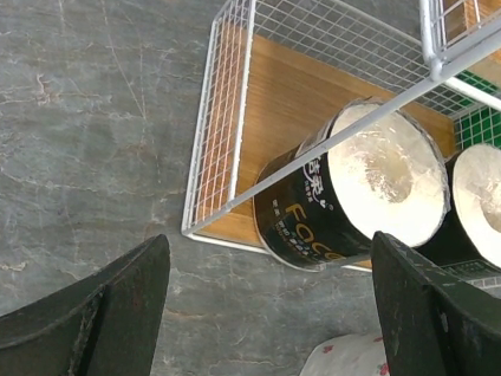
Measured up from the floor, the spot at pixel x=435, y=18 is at 241 millimetres.
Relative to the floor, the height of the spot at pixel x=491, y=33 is 259 millimetres.
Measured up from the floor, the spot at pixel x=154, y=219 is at 0 millimetres.
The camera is 324 millimetres above the floor.
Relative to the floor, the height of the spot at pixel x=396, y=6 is 0 millimetres.
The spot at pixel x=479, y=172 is 117 millimetres above the floor.
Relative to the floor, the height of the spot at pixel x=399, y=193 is 117 millimetres.
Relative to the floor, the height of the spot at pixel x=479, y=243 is 117 millimetres.
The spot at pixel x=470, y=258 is 108 millimetres above the floor.
